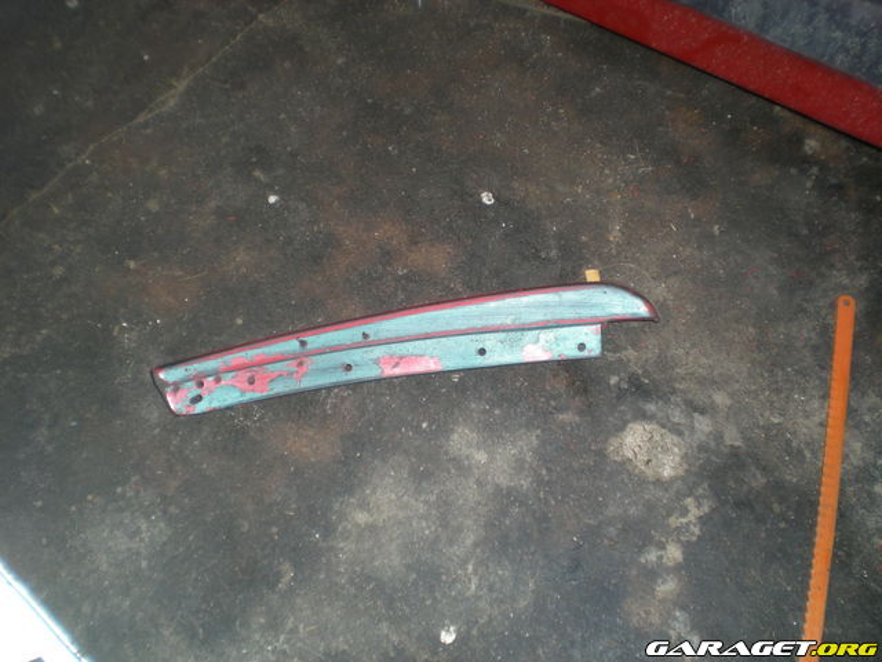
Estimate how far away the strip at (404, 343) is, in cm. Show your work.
Opposite edges: (154, 381), (652, 311)
Actual size ≈ 35.5 cm
Size in the image = √((652 − 154)² + (381 − 311)²) = 503 px
Focal length ≈ 970 px
Depth = focal length × actual size ÷ size in the image = 970 × 35.5 ÷ 503 = 68.5 cm
